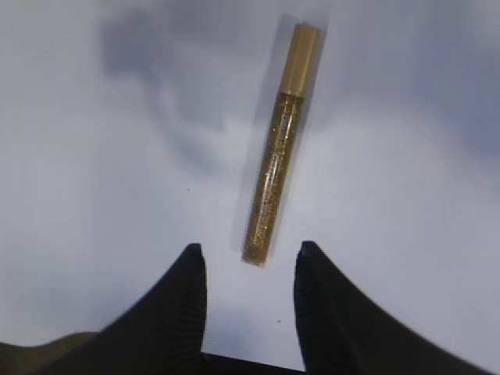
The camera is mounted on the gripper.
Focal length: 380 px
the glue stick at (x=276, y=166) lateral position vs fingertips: Right 1.6 cm
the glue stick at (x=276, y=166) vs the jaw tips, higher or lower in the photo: Higher
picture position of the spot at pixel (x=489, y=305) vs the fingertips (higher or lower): Lower
